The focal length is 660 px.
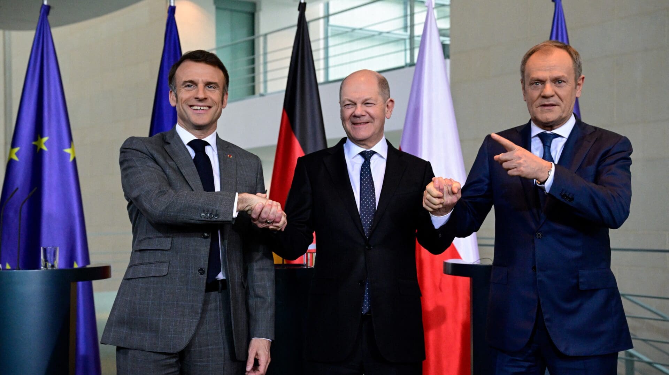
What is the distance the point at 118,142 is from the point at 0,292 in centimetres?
806

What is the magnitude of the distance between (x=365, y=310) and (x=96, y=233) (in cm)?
942

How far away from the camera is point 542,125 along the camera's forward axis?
7.07 feet

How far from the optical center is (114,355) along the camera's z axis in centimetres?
652

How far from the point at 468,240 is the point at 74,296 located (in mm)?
2275

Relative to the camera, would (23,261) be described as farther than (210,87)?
Yes

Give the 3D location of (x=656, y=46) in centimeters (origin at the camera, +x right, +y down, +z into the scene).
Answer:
(253, -110, 517)

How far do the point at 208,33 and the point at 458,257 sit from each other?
28.1 feet

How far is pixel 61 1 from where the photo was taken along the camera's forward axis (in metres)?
5.36

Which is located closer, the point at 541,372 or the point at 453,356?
the point at 541,372

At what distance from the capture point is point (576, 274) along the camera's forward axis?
6.60ft

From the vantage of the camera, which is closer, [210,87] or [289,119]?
[210,87]

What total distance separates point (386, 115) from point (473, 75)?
169 inches

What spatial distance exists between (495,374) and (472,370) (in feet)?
4.64

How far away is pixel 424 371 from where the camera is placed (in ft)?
12.5

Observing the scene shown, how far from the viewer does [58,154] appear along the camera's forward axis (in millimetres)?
4645

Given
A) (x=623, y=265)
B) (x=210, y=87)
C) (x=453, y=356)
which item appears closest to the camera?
(x=210, y=87)

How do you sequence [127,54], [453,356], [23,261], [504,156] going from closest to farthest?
1. [504,156]
2. [453,356]
3. [23,261]
4. [127,54]

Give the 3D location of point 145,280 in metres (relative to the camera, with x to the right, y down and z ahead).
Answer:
(-0.62, 0.30, 2.16)

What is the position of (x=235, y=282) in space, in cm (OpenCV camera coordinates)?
(-34, 32, 225)

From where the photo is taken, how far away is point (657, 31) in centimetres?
516

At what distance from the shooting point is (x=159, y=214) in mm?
2125

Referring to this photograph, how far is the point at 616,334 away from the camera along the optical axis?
1991 millimetres
